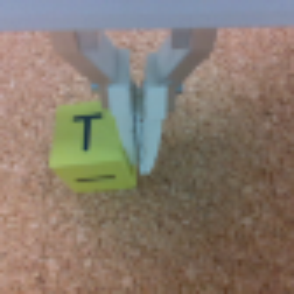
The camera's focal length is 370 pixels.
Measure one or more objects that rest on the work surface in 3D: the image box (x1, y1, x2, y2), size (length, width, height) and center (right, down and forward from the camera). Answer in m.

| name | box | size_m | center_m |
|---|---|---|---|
| yellow cube | [49, 102, 136, 192] | [0.033, 0.031, 0.042] | [-0.024, 0.003, 0.182] |

